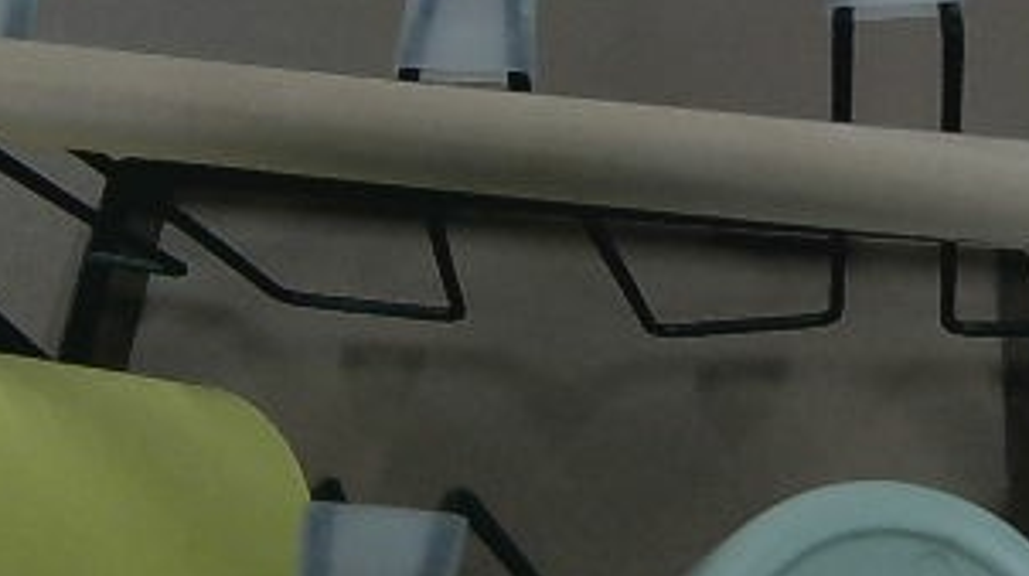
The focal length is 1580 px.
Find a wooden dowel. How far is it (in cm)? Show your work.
Location: (652, 158)
Endpoints: (429, 185), (439, 91)
Size in pixels = √((439 − 429)² + (185 − 91)²) = 95 px
True size ≈ 1.3 cm
Depth = focal length × true size ÷ size in pixels = 1580 × 1.3 ÷ 95 = 21.6 cm
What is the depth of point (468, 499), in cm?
34.4
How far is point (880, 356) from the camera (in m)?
0.373
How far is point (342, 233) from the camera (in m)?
0.391
